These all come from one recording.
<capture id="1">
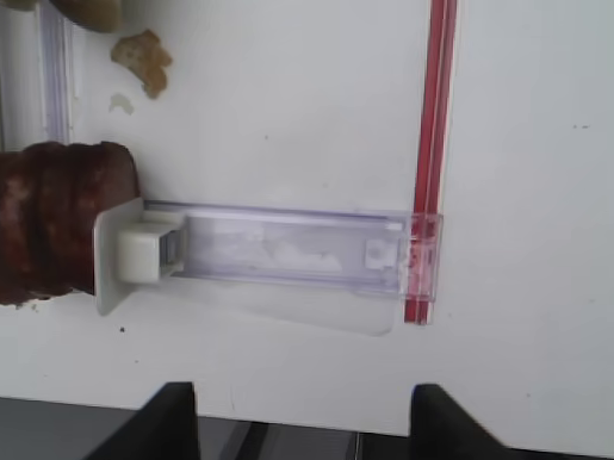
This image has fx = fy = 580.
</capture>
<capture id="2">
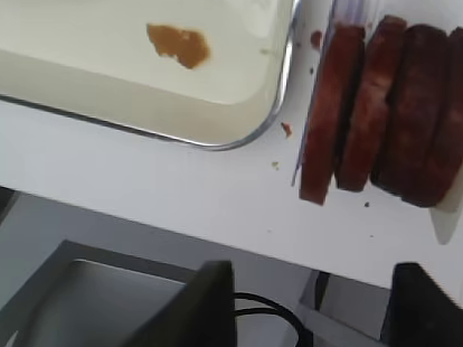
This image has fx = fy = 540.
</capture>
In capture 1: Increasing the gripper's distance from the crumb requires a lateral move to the right.
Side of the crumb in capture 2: right.
